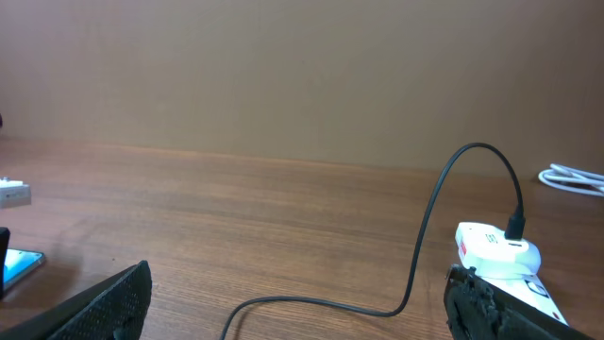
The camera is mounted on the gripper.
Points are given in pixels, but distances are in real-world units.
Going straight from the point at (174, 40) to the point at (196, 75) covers 7.6 cm.
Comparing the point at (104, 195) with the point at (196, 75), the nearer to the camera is the point at (104, 195).
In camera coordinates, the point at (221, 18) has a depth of 55.9 cm.
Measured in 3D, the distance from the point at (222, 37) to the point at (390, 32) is 30.5 cm.
